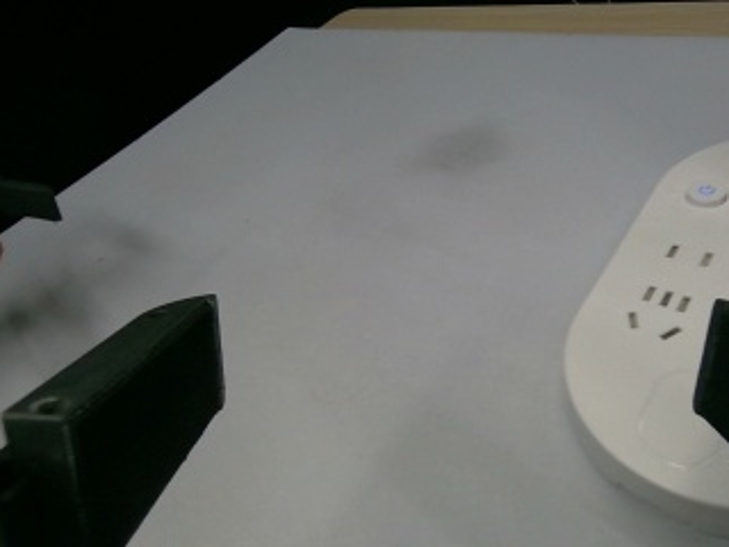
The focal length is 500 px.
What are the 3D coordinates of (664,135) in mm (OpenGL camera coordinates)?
(174, 80, -272)

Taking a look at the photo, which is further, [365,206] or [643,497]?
[365,206]

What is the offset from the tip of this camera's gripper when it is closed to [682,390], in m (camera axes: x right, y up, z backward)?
(0.087, -0.033, -0.044)

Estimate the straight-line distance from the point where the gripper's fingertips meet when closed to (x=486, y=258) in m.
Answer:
0.16

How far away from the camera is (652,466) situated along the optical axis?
0.476 feet

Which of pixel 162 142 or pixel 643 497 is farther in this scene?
pixel 162 142

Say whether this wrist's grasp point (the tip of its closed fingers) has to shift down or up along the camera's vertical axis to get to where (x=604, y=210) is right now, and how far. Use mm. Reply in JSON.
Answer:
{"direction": "up", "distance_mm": 40}

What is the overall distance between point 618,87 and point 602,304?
0.664ft

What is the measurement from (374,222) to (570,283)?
13.7 cm

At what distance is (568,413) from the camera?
0.20 metres

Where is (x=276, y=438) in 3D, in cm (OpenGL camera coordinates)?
(-4.2, -8.1, -24.7)

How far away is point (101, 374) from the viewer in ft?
0.22

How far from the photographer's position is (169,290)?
1.204 feet

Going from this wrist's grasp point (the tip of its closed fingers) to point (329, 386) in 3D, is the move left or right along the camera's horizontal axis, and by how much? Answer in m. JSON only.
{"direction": "left", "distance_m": 0.036}

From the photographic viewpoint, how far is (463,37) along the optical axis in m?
0.45

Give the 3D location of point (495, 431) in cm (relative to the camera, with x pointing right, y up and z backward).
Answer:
(5.5, -6.6, -20.3)

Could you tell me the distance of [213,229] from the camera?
0.40 metres

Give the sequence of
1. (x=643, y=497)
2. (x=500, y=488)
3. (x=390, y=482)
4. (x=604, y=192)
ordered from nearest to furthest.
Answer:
(x=643, y=497)
(x=500, y=488)
(x=390, y=482)
(x=604, y=192)

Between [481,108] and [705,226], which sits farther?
[481,108]

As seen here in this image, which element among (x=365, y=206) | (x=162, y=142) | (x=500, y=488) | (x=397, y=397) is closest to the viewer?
(x=500, y=488)

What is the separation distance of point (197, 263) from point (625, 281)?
29.4 cm

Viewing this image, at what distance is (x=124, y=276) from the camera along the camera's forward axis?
15.87 inches

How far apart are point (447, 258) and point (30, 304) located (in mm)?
357

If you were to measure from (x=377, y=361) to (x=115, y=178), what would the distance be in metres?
0.42

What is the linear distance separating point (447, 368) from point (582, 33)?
0.31 meters

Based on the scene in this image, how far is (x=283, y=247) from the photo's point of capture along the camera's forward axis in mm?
347

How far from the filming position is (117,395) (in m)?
0.07
